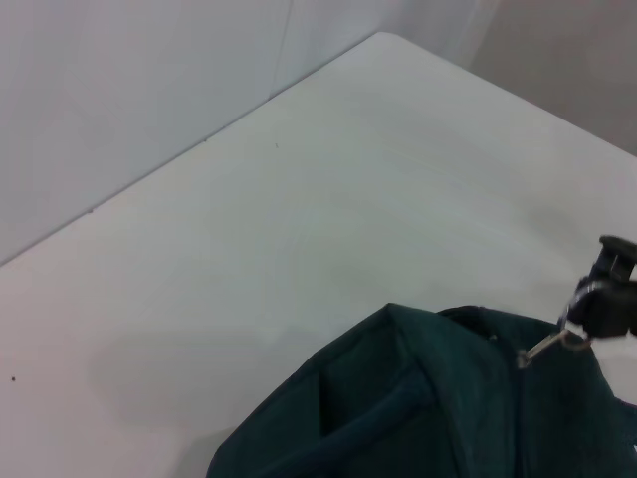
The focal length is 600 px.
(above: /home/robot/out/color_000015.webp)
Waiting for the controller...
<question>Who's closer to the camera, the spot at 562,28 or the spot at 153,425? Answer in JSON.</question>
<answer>{"answer": "spot at 153,425"}</answer>
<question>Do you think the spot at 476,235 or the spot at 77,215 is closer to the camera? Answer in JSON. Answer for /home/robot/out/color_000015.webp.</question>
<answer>{"answer": "spot at 77,215"}</answer>
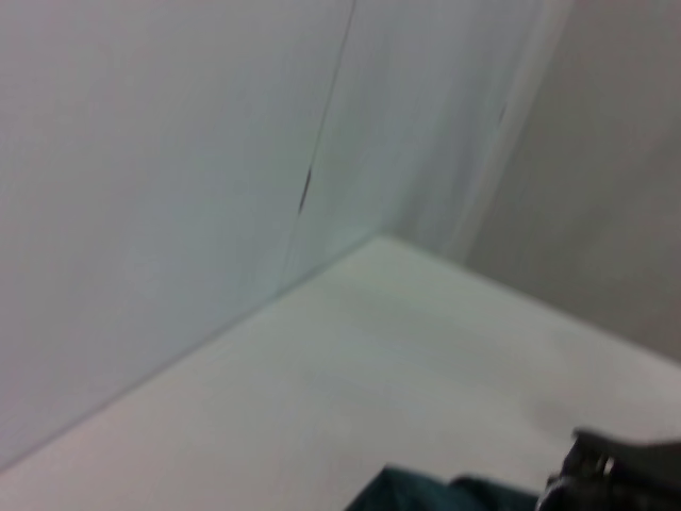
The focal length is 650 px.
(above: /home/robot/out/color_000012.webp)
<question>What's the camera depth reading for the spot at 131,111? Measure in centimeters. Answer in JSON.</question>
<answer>{"answer_cm": 35.7}</answer>
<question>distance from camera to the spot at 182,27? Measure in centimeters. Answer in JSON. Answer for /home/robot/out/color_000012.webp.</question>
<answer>{"answer_cm": 36.1}</answer>
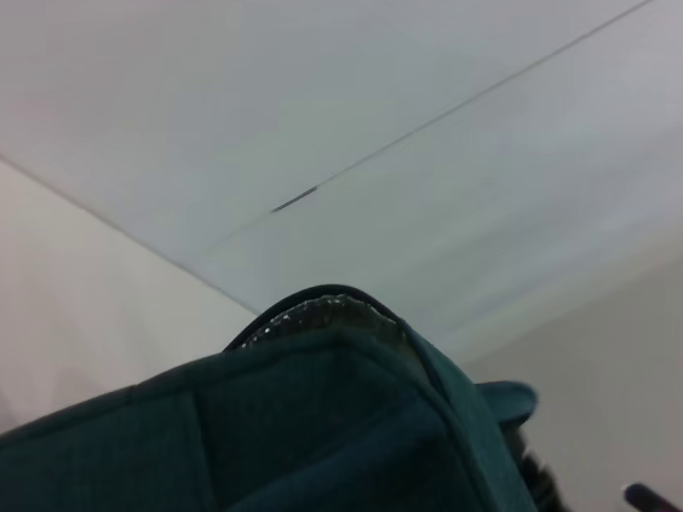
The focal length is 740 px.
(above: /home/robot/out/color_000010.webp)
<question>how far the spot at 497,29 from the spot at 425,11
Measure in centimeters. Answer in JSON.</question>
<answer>{"answer_cm": 7.8}</answer>
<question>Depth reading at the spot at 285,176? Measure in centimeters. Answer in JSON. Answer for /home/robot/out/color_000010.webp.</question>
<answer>{"answer_cm": 61.6}</answer>
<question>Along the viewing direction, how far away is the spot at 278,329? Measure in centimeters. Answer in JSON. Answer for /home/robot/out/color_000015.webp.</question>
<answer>{"answer_cm": 41.3}</answer>
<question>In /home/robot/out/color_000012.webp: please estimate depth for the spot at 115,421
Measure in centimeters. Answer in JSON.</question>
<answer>{"answer_cm": 47.2}</answer>
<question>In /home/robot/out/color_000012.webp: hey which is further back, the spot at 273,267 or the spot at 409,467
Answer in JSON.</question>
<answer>{"answer": "spot at 273,267"}</answer>
